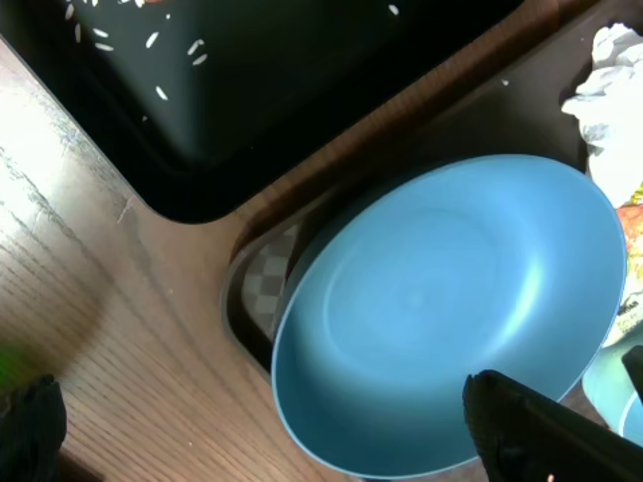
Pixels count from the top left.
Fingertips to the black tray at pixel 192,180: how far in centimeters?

13.4cm

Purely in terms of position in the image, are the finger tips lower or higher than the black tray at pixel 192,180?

lower

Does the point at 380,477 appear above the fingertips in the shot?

no

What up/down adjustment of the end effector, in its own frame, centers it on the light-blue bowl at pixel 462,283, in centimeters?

7.0cm down

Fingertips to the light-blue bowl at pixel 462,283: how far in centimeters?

21.6cm

